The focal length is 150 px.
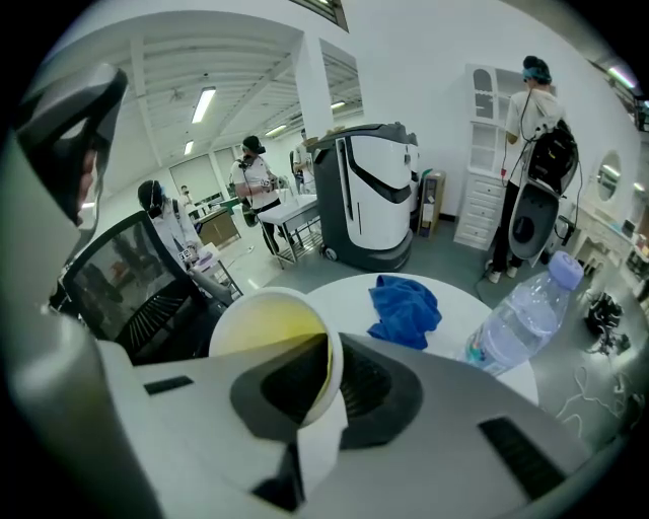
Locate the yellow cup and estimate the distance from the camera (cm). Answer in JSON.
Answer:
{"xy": [266, 340], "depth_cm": 11.7}

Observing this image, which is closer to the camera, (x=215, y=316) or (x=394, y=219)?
(x=215, y=316)

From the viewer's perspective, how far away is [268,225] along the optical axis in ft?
5.588

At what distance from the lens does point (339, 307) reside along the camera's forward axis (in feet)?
0.954

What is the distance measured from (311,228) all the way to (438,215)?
167.2cm

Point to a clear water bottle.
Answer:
(522,316)

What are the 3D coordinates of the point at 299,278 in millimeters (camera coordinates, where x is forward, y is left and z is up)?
(1376, 288, -186)

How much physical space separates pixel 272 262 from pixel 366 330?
6.583ft

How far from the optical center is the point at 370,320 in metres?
0.255

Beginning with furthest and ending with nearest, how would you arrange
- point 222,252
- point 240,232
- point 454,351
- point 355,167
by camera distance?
point 240,232 > point 222,252 > point 355,167 > point 454,351

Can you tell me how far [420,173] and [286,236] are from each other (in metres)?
1.777

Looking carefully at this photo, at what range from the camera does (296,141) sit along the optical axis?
434.4cm

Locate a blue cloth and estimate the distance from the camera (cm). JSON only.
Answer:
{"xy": [406, 309], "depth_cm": 21.2}

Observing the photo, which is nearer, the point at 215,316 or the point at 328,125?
the point at 215,316

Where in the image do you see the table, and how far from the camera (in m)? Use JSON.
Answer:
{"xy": [461, 294], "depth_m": 0.248}

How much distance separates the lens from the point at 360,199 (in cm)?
94.0

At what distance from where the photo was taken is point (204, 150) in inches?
143.43

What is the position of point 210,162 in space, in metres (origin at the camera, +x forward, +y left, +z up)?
(4.032, 4.250, 3.360)

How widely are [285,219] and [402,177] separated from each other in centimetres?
98.1

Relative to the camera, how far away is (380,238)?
1037 millimetres

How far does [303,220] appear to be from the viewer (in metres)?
1.468
